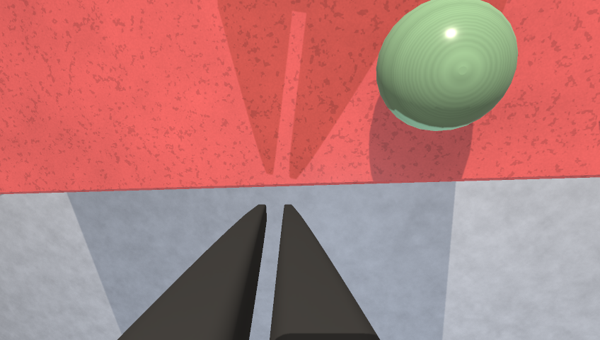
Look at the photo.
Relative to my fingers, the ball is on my right.
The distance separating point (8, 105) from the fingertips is 5.6in.
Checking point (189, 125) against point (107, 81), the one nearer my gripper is point (189, 125).
